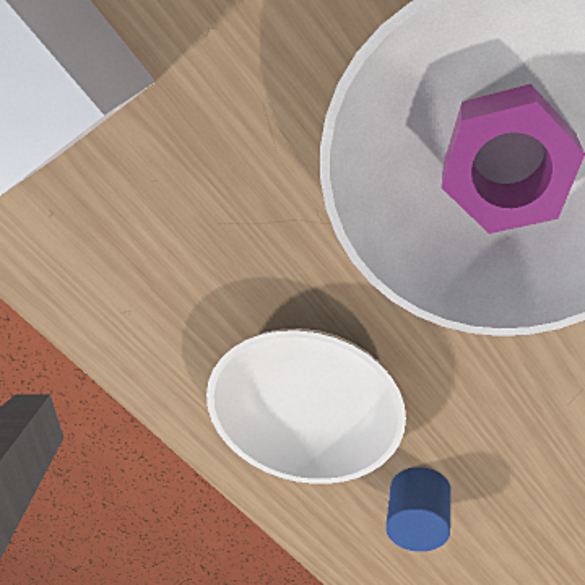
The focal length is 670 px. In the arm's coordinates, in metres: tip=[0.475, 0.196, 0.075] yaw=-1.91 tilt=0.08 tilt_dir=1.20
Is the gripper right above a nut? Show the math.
Nut: at (527, 192)
Where the gripper would land: (460, 95)
Offset right in the picture ≈ 0.023 m
Offset up in the picture ≈ -0.027 m
Picture right, in the arm's axes = (cos(yaw), sin(yaw)) = (cos(-1.91), sin(-1.91)) = (-0.333, -0.943)
Picture up, in the arm's axes = (-sin(yaw), cos(yaw)) = (0.943, -0.333)
Move = offset right · picture right + offset up · picture up = 0.023 · (-0.333, -0.943) + (-0.027) · (0.943, -0.333) = (-0.033, -0.013) m
Target = tip + move = (0.475, 0.196) + (-0.033, -0.013) = (0.442, 0.183) m
Distance to move = √((-0.033)² + (-0.013)²) = 0.035 m
Lined up (within 0.02 m)? 0.035 ≥ 0.02, so no
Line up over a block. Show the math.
Block: at (5, 77)
Where the gripper would land: (460, 95)
Offset right in the picture ≈ -0.129 m
Offset up in the picture ≈ 0.008 m
Picture right, in the arm's axes = (cos(yaw), sin(yaw)) = (cos(-1.91), sin(-1.91)) = (-0.333, -0.943)
Picture up, in the arm's axes = (-sin(yaw), cos(yaw)) = (0.943, -0.333)
Move = offset right · picture right + offset up · picture up = -0.129 · (-0.333, -0.943) + 0.008 · (0.943, -0.333) = (0.051, 0.119) m
Target = tip + move = (0.475, 0.196) + (0.051, 0.119) = (0.526, 0.315) m
Distance to move = √(0.051² + 0.119²) = 0.129 m
Lined up already (within 0.02 m)? 0.129 ≥ 0.02, so no
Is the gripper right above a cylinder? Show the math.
Cylinder: at (420, 509)
Where the gripper would land: (460, 95)
Offset right in the picture ≈ -0.004 m
Offset up in the picture ≈ -0.172 m
Picture right, in the arm's axes = (cos(yaw), sin(yaw)) = (cos(-1.91), sin(-1.91)) = (-0.333, -0.943)
Picture up, in the arm's axes = (-sin(yaw), cos(yaw)) = (0.943, -0.333)
Move = offset right · picture right + offset up · picture up = -0.004 · (-0.333, -0.943) + (-0.172) · (0.943, -0.333) = (-0.161, 0.061) m
Target = tip + move = (0.475, 0.196) + (-0.161, 0.061) = (0.314, 0.257) m
Distance to move = √((-0.161)² + 0.061²) = 0.172 m
Lined up (within 0.02 m)? 0.172 ≥ 0.02, so no
